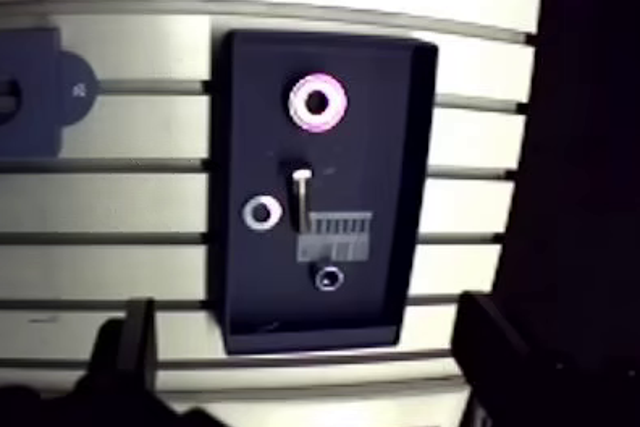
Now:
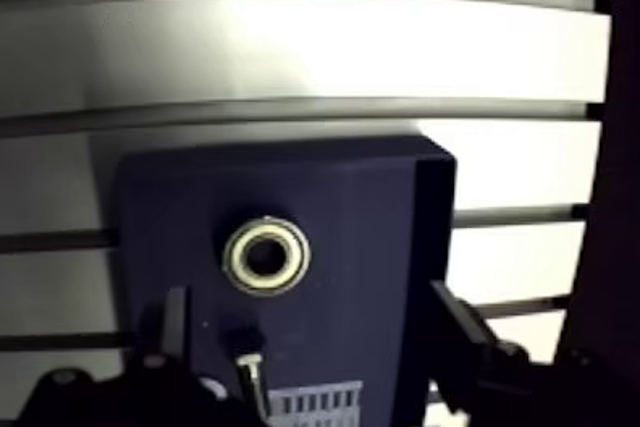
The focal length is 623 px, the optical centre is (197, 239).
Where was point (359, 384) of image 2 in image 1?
[370, 214]
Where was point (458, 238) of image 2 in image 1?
[438, 113]
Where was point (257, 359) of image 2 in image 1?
[307, 176]
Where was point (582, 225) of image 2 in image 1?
[523, 119]
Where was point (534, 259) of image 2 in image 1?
[490, 137]
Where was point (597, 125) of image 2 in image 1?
[532, 49]
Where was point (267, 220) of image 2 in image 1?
[319, 76]
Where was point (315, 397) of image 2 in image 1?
[339, 221]
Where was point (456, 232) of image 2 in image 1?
[437, 109]
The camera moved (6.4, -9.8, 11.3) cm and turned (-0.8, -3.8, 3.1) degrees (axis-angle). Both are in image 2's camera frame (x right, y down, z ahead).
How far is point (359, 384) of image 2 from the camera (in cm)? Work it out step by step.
In image 1: (370, 214)
Lens distortion: too large to triangulate
Estimated depth ≈ 28.3 cm
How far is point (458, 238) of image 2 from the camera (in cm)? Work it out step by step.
In image 1: (438, 113)
Lens distortion: too large to triangulate
Estimated depth ≈ 26.1 cm
